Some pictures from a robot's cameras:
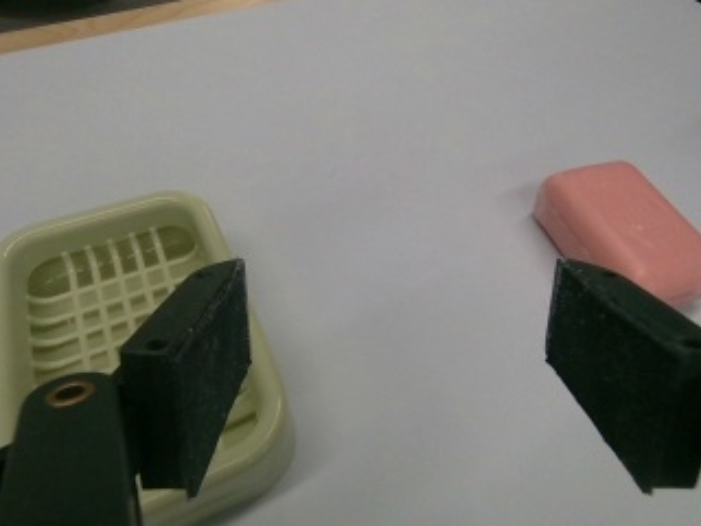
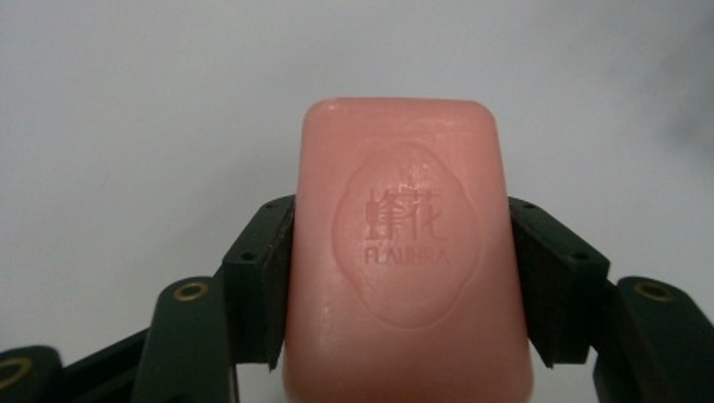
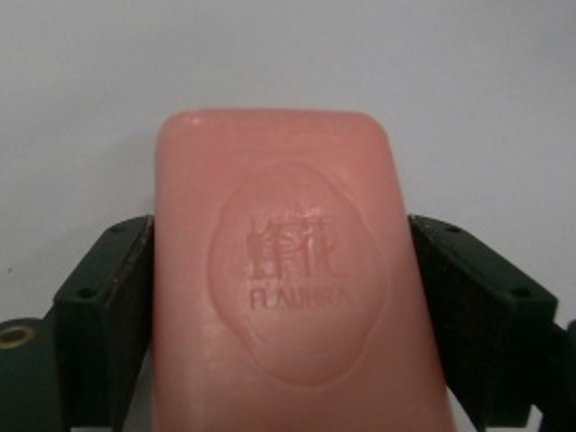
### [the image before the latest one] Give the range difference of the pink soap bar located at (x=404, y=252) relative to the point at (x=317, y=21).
-5.3 inches

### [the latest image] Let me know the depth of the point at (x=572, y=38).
6.7 inches

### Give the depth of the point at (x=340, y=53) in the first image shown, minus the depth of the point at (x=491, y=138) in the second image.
10.0 inches

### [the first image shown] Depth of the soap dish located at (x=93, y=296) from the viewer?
7.4 inches

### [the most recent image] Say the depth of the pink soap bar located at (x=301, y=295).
3.0 inches

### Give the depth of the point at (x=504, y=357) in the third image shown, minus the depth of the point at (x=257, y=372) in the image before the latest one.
-2.1 inches

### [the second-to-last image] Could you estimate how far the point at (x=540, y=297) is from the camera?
2.8 inches

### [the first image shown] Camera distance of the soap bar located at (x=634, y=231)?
8.3 inches

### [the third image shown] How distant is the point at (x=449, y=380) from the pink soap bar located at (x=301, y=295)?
1.2 inches

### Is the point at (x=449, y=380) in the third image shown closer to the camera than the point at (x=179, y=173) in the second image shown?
yes

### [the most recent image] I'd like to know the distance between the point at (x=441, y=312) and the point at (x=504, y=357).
0.6 inches

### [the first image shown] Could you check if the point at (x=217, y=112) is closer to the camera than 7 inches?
no

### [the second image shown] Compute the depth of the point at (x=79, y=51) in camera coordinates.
7.8 inches

